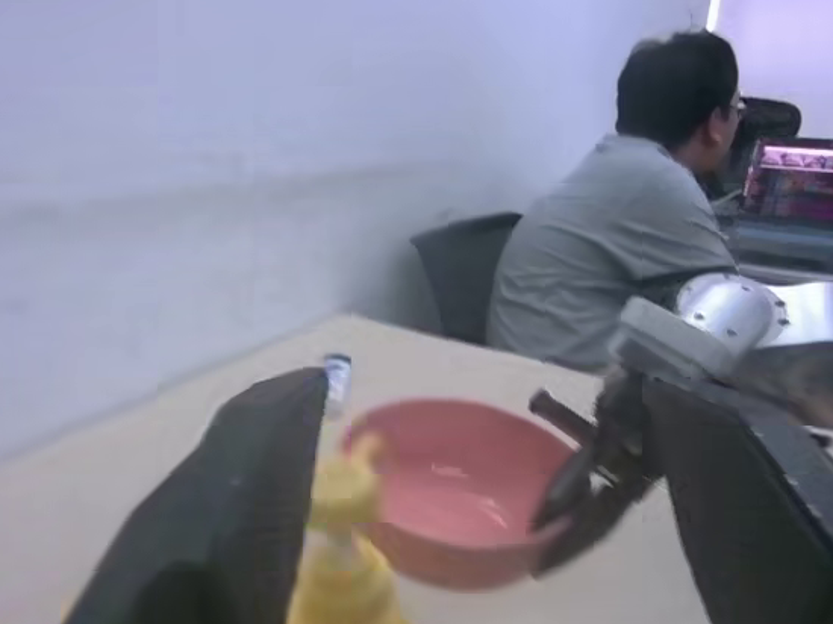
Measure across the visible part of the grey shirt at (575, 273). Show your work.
True size ≈ 44.9 cm
Edges: (489, 341), (695, 181)
Apparent size = √((695 − 489)² + (341 − 181)²) = 261 px
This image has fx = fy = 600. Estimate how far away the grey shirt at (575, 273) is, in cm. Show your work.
Depth = focal length × true size / apparent size = 600 × 44.9 / 261 = 103.2 cm
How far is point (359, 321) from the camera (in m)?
1.00
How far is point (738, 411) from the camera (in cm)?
7.9
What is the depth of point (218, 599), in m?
0.07
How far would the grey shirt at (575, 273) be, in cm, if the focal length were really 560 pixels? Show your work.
Depth = focal length × true size / apparent size = 560 × 44.9 / 261 = 96.3 cm
